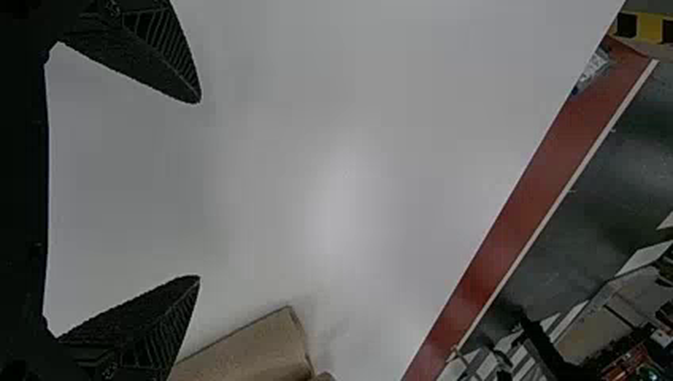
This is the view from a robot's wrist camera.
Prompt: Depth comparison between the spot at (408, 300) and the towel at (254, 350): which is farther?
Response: spot at (408, 300)

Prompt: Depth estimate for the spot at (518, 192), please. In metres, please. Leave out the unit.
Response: 2.264

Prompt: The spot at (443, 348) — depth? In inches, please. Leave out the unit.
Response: 128.4

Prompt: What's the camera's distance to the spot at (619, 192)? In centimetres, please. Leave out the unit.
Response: 326.4

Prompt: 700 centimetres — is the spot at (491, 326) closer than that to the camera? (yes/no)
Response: yes

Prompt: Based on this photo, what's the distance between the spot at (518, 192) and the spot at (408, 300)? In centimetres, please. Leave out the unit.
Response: 207.5

